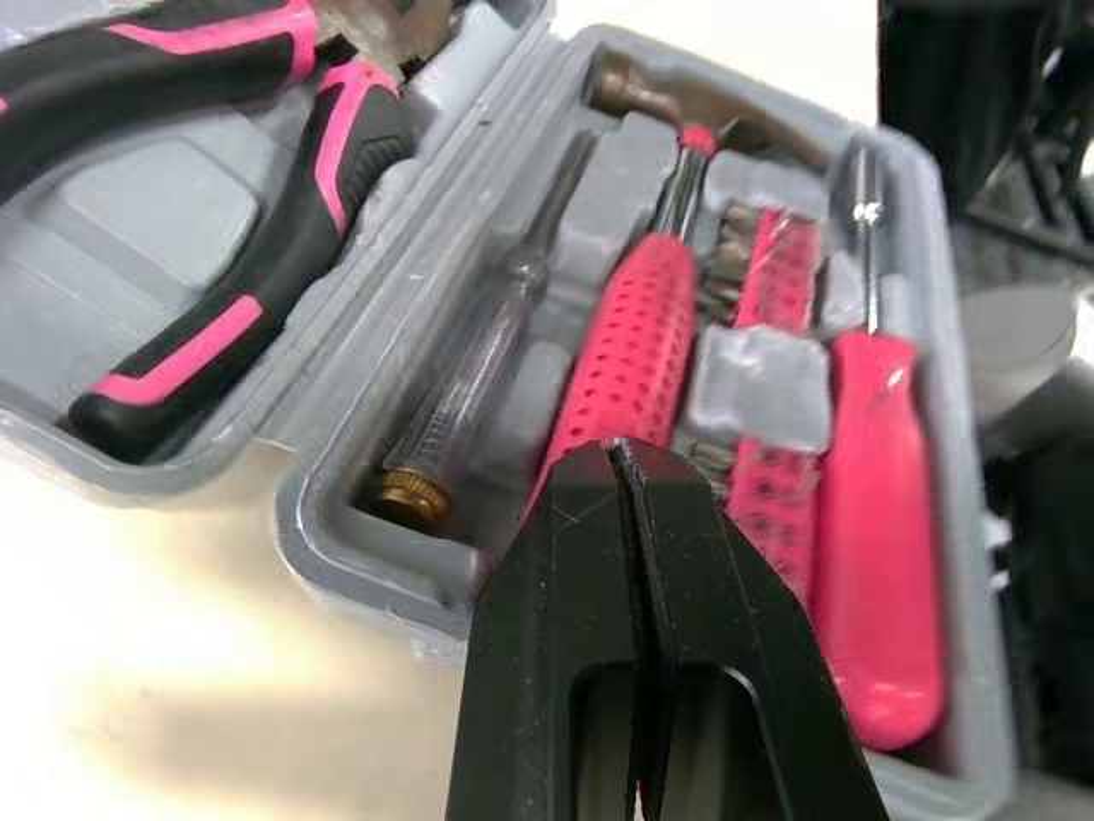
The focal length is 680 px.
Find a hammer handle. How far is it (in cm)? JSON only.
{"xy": [633, 370], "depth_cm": 13.5}
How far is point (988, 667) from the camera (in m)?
0.114
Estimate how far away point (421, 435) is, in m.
0.123
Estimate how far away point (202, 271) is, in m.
0.125
